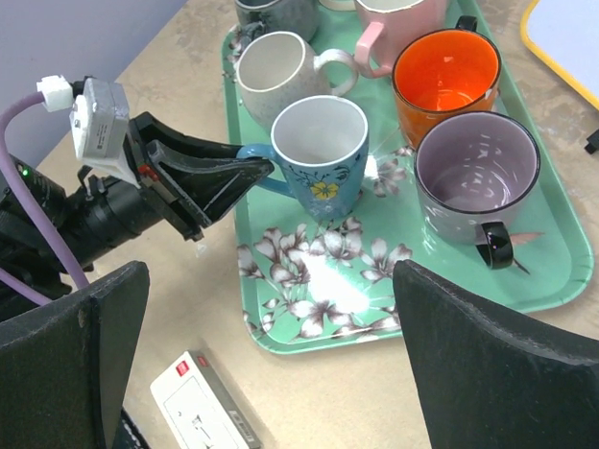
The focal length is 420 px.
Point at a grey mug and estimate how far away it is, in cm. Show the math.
Position in the image: (274, 10)
Opposite edges: (238, 18), (318, 11)
Size in pixels = sqrt((318 - 238)^2 + (18 - 11)^2) = 80 px
True size ≈ 9.4 cm
Distance = focal length * true size / size in pixels = 420 * 9.4 / 80 = 49.4 cm
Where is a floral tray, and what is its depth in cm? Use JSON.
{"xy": [316, 267], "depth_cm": 42.3}
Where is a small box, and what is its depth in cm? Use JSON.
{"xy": [203, 414], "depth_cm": 37.8}
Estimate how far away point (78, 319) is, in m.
0.096
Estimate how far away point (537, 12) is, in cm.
39.9
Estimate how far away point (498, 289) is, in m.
0.357
